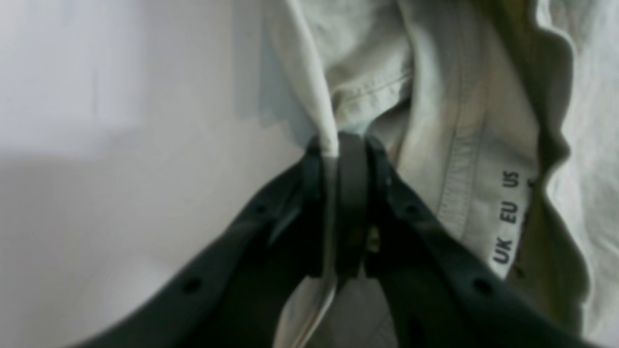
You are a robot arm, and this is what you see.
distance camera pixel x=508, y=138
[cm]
around 12.6 cm
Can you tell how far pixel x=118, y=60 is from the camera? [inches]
around 4.4 in
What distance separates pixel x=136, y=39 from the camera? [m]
around 0.113 m
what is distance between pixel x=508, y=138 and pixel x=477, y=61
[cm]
around 3.3 cm
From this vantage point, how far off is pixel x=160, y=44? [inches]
around 4.5 in
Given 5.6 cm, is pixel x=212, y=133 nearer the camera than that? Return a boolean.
false
